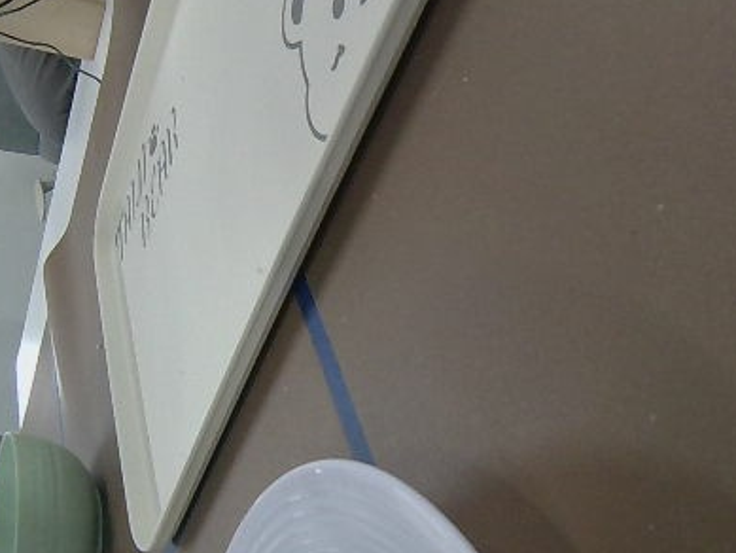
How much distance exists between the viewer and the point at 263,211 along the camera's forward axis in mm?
366

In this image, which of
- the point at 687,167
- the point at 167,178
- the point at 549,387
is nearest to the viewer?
the point at 687,167

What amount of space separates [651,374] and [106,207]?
493 mm

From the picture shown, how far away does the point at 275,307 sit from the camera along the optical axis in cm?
33.4

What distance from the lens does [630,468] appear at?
0.175 m

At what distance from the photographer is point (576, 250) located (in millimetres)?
198

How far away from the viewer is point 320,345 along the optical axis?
312 mm

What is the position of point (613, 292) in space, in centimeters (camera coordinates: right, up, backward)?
(5.3, -0.3, -18.6)

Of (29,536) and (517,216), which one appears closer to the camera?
(517,216)

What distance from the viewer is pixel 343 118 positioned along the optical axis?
0.283 metres

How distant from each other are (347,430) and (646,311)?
13.6 cm

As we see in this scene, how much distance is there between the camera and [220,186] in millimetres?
418

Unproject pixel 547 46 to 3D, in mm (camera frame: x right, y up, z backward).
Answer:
(44, 56, -215)

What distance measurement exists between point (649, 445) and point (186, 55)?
1.263ft

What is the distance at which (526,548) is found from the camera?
7.91 inches

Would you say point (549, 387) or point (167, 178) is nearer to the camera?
point (549, 387)

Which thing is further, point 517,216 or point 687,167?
point 517,216

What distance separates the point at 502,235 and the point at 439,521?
81 millimetres

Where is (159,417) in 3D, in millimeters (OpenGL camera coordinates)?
(-111, -76, -472)

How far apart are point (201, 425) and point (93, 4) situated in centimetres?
101.4

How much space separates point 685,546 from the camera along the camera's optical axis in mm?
160

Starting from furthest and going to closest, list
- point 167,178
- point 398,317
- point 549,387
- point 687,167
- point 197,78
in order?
point 167,178 → point 197,78 → point 398,317 → point 549,387 → point 687,167

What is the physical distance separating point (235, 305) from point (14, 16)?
3.287 feet
